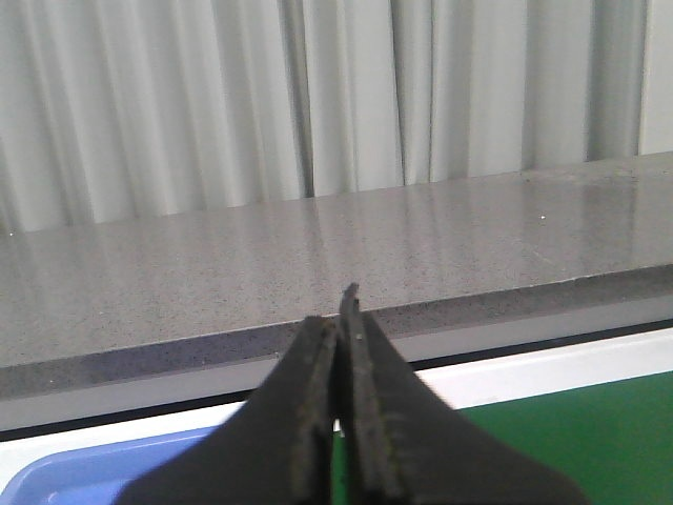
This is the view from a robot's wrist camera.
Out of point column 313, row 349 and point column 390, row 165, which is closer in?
The nearer one is point column 313, row 349.
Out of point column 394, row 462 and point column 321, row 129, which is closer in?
The nearer one is point column 394, row 462.
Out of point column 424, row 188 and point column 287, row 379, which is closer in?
The nearer one is point column 287, row 379.
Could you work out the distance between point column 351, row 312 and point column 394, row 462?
Just about 52 millimeters.
